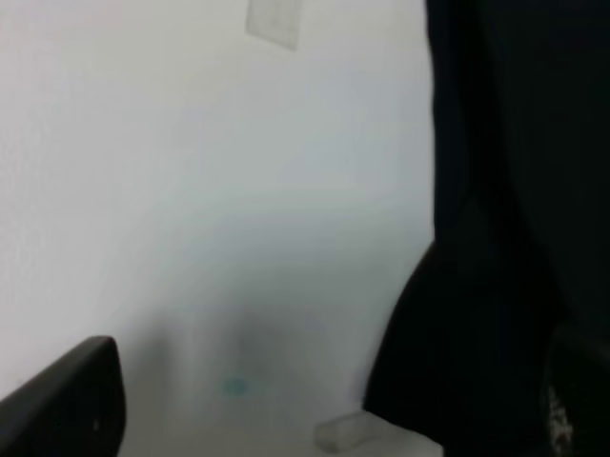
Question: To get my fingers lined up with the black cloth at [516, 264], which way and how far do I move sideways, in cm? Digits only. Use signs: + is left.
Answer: -8.4

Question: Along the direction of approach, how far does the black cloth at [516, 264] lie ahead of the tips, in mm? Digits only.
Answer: 118

